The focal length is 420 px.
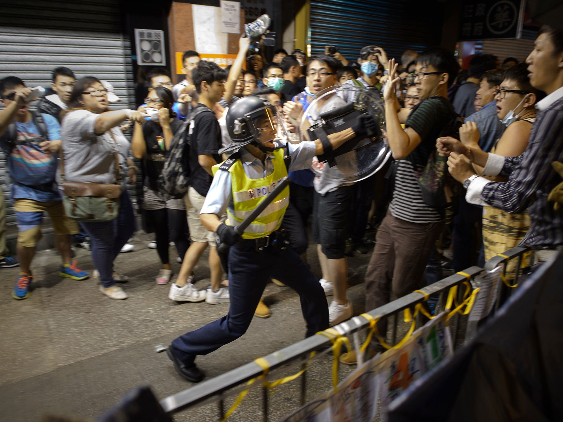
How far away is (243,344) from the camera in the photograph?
11.4ft

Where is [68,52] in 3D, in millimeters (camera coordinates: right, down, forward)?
(-2853, -2122, 5641)

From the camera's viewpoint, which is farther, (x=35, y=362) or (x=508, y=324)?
(x=35, y=362)

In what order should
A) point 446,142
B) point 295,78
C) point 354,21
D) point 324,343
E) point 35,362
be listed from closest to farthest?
1. point 324,343
2. point 446,142
3. point 35,362
4. point 295,78
5. point 354,21

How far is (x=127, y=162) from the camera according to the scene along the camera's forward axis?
450 cm

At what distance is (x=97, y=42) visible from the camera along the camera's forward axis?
5832 millimetres

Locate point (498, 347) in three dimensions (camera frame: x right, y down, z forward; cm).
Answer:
(53, 34, 103)

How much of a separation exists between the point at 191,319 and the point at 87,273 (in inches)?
62.9

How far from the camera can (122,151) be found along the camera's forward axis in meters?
4.31

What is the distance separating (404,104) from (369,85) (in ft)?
2.77

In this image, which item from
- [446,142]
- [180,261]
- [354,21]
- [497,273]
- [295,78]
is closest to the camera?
[497,273]

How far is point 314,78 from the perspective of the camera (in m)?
4.03

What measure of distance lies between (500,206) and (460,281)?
20.4 inches

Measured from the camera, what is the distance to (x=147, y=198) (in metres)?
4.46

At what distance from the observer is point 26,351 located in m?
3.37

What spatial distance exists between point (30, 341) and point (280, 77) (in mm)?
4160

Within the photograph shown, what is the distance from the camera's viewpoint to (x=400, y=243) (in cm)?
302

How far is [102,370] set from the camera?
3.12m

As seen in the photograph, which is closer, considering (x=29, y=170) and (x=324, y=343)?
(x=324, y=343)

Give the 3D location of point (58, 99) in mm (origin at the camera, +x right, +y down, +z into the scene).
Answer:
(-2686, -1349, 5062)

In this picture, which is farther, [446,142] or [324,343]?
[446,142]

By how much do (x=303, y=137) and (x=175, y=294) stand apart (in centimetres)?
208

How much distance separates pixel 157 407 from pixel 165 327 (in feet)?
9.36
